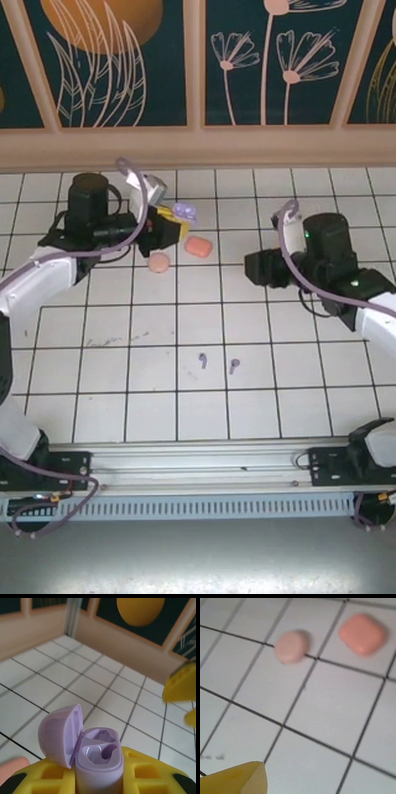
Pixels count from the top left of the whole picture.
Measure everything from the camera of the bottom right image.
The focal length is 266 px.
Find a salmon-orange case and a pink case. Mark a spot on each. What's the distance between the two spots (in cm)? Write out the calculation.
Salmon-orange case: at (362, 634), depth ≈ 33.0 cm
Pink case: at (291, 646), depth ≈ 36.2 cm
Offset in the image plane ≈ 9.4 cm
Depth offset = 36.2 - 33.0 = 3.2 cm
Straight-line distance = √(offset in the image plane² + depth offset²) = √(9.4² + 3.2²) = 9.9 cm
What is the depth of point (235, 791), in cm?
6.9
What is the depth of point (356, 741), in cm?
29.5
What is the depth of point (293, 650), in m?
0.36
